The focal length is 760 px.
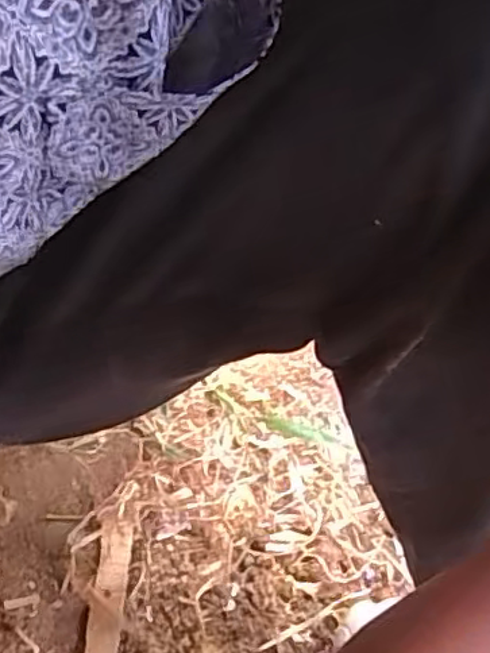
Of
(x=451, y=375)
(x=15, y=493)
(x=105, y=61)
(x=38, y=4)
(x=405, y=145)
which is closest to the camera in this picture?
(x=38, y=4)

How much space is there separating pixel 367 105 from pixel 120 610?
0.367m

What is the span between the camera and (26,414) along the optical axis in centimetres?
43.6

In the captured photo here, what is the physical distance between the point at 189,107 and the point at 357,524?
1.393ft

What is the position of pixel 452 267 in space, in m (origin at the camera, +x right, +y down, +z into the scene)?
(0.078, -0.021, 0.295)

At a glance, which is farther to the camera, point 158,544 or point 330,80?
point 158,544

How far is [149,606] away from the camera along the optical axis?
50.9 centimetres

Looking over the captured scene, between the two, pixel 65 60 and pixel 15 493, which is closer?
pixel 65 60

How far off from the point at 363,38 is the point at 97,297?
159 mm

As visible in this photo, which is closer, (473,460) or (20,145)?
(20,145)

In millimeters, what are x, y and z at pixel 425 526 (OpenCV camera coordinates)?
(88, 98, 369)

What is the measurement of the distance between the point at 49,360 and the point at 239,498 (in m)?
0.232

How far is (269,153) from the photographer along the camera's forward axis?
0.303 m

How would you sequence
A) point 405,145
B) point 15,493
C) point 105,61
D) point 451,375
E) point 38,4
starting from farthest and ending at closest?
point 15,493 > point 451,375 > point 405,145 > point 105,61 > point 38,4

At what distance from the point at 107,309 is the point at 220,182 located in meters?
0.086

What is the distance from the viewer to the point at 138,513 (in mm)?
535

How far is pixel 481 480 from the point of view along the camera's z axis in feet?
1.136

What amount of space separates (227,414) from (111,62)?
15.55 inches

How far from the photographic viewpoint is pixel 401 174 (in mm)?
284

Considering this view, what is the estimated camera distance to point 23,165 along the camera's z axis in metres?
0.265

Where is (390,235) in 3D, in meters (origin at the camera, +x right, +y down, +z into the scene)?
(0.055, -0.034, 0.297)

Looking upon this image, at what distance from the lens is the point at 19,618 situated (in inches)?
19.04

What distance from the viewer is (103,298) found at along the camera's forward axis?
0.354 metres
